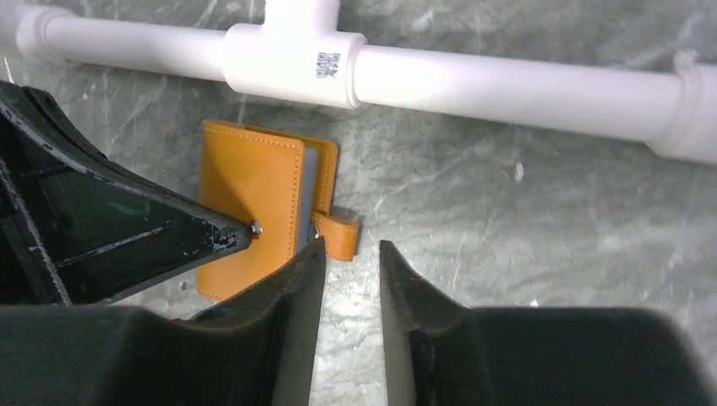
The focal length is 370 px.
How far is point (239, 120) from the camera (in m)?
0.214
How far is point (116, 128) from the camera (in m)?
0.245
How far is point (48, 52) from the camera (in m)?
0.214
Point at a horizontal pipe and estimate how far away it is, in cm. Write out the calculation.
Location: (604, 101)
Opposite edges: (354, 78), (676, 109)
Span in the image = sqrt((676 - 354)**2 + (109 - 78)**2) = 323 px
Physical span ~ 11.9 cm
Depth = focal length * physical span / span in the image = 370 * 11.9 / 323 = 13.6 cm
